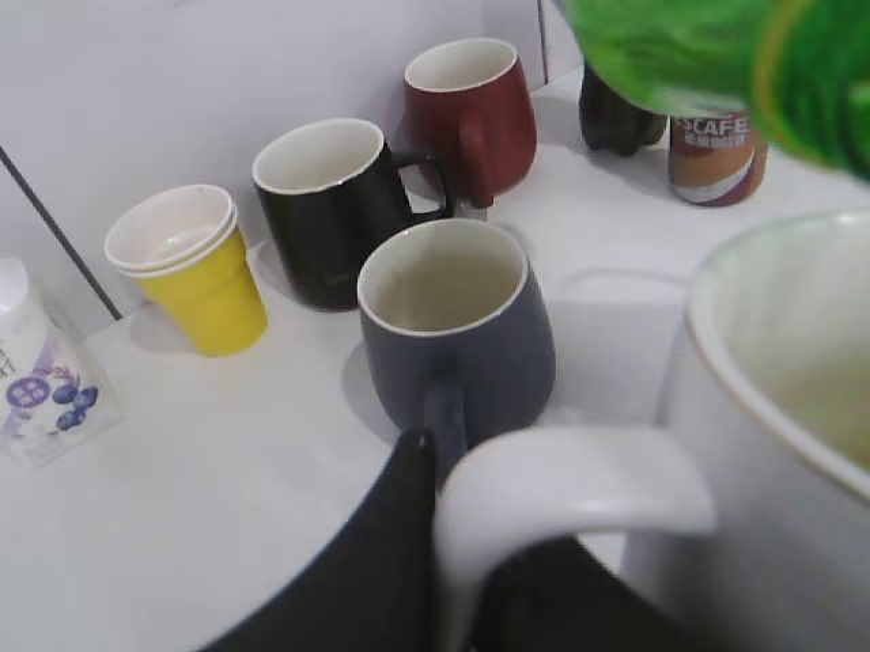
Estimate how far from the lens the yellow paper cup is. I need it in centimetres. Approx. 35.4 cm.
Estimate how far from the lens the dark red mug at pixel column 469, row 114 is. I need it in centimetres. Approx. 43.0 cm.
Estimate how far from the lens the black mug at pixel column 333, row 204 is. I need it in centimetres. Approx. 37.3 cm.
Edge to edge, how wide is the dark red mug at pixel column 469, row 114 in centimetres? Approx. 8.6 cm.
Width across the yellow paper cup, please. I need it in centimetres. Approx. 5.9 cm.
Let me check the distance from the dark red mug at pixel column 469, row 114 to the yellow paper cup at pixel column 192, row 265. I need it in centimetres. Approx. 19.6 cm.
